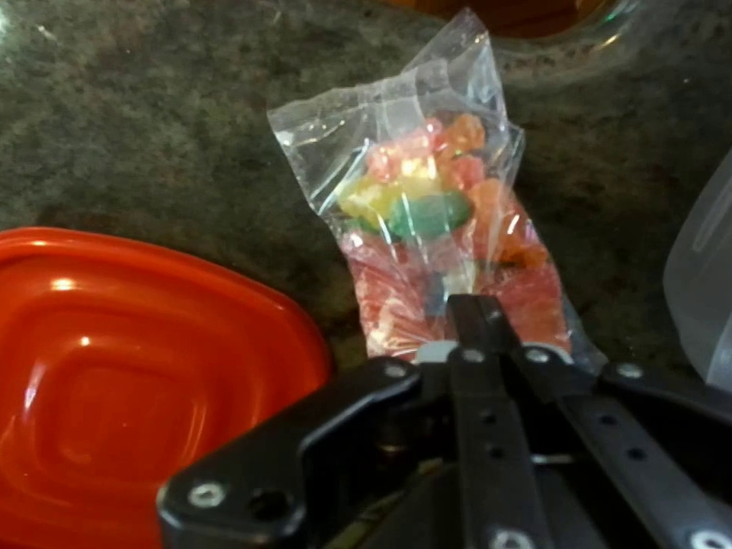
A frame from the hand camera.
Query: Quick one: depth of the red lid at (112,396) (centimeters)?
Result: roughly 22.7 centimeters
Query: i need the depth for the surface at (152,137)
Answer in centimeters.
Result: roughly 20.5 centimeters
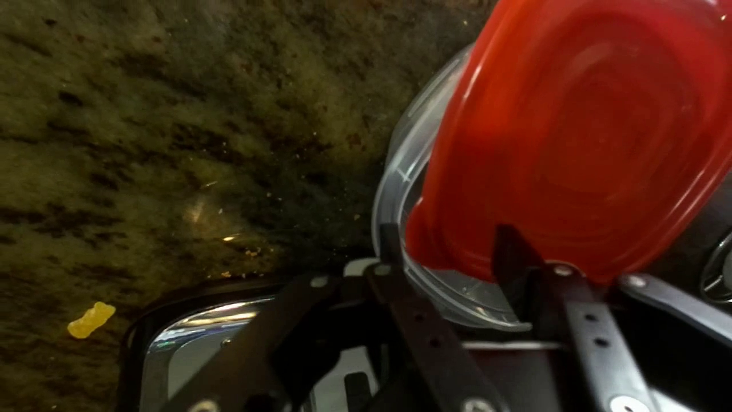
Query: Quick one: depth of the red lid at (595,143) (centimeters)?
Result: roughly 18.8 centimeters
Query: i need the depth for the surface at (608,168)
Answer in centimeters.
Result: roughly 19.6 centimeters
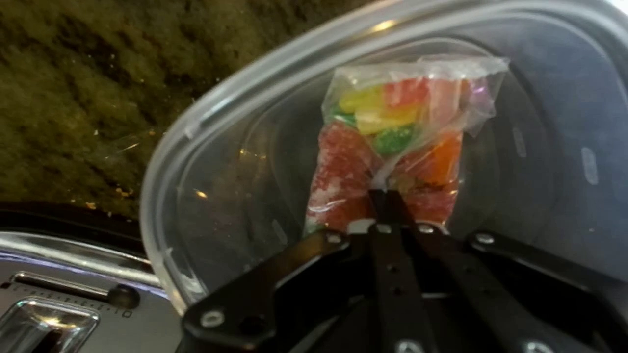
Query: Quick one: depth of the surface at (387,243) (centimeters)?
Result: roughly 11.6 centimeters
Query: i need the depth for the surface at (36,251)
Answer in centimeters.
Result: roughly 16.9 centimeters
